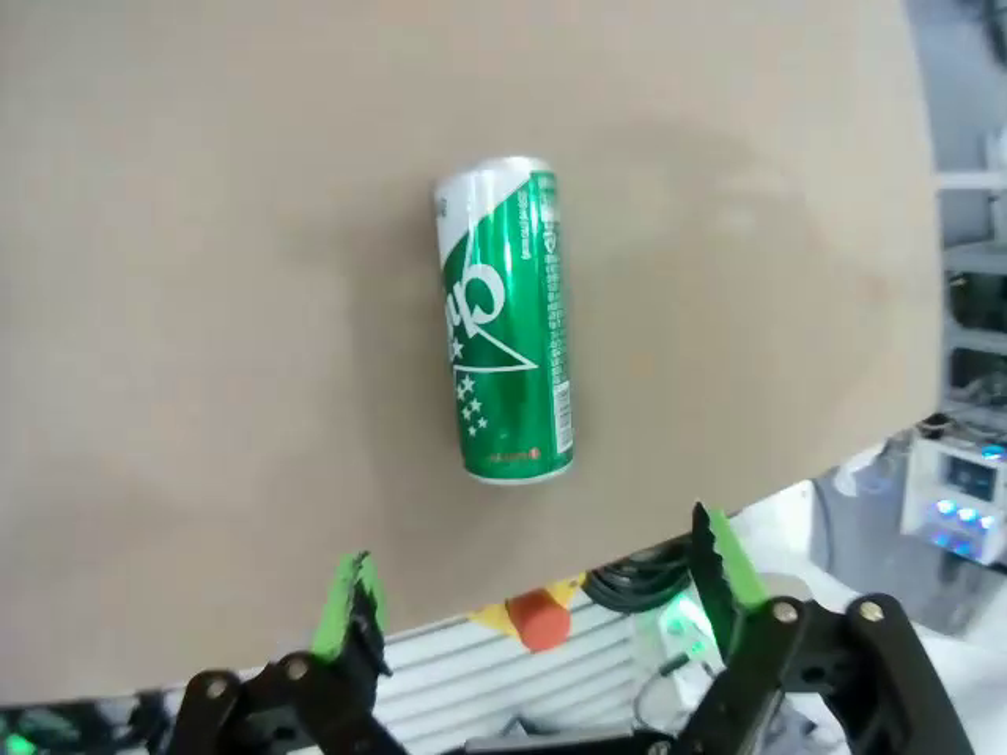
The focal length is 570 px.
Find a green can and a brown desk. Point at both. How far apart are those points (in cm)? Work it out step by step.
Green can: pixel (507, 320), depth ≈ 22.3 cm
Brown desk: pixel (188, 238), depth ≈ 21.5 cm
Gap in the image plane ≈ 14.3 cm
Depth gap = 22.3 - 21.5 = 0.8 cm
Total distance = √(gap in the image plane² + depth gap²) = √(14.3² + 0.8²) = 14.3 cm
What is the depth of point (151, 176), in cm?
20.3
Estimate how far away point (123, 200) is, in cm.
20.1
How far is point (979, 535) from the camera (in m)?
1.782
